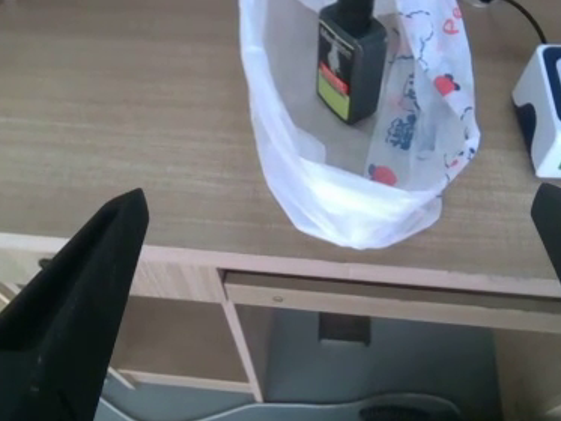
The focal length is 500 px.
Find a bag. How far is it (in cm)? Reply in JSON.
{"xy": [277, 142], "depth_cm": 35.8}
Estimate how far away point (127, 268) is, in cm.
11.9
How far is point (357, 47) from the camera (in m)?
0.416
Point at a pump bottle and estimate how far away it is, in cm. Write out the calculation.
Position in the image: (348, 59)
Opposite edges: (317, 47), (385, 49)
Apparent size = √((385 - 317)² + (49 - 47)²) = 68 px
Actual size ≈ 6.3 cm
Distance from the camera = focal length · actual size / apparent size = 500 · 6.3 / 68 = 46.3 cm
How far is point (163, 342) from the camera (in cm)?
97.2
